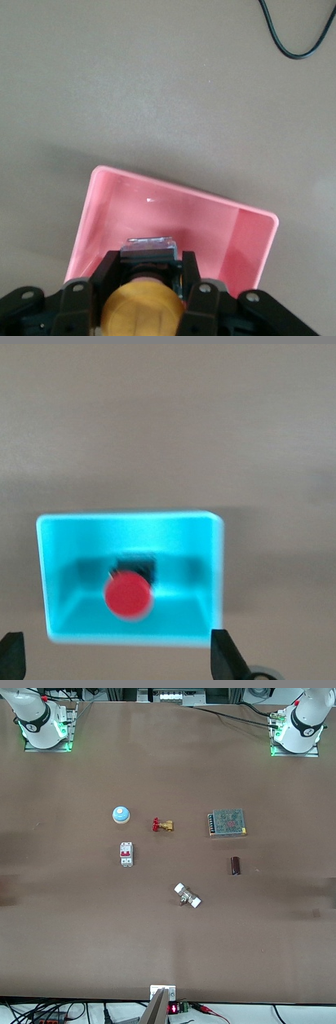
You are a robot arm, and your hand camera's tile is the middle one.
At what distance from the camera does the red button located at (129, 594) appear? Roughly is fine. 24 centimeters or so.
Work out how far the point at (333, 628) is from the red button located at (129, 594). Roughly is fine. Around 22 centimeters.
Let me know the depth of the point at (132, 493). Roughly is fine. The camera is 31 centimeters from the point at (132, 493).
